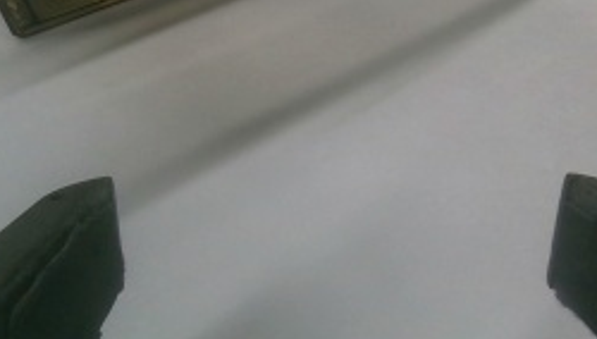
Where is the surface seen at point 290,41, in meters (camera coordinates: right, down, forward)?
(-0.004, -0.052, 0.210)

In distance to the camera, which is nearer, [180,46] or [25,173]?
[25,173]

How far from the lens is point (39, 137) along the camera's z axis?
0.174m

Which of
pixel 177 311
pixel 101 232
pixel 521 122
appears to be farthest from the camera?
pixel 521 122

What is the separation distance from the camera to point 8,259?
66 millimetres

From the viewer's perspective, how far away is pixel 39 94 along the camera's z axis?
185 mm

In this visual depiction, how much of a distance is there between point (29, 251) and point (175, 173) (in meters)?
0.102

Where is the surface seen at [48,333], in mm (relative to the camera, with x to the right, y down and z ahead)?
(-34, 22, 68)

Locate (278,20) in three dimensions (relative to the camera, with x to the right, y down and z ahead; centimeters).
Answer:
(-0.9, -6.3, 21.7)

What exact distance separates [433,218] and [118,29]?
5.60 inches

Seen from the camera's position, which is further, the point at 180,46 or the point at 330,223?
the point at 180,46

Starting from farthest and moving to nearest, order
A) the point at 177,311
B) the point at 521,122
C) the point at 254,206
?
the point at 521,122
the point at 254,206
the point at 177,311

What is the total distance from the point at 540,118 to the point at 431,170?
0.053 metres

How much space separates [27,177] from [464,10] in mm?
187

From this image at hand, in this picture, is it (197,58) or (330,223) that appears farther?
(197,58)

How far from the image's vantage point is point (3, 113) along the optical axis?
17.9 centimetres

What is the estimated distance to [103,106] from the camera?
0.184m

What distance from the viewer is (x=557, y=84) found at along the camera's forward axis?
8.14 inches

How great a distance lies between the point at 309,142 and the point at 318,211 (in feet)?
0.092

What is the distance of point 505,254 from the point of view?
16.1cm

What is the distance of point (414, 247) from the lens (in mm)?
160

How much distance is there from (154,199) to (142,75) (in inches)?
2.21

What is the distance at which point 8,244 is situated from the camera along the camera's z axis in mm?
70
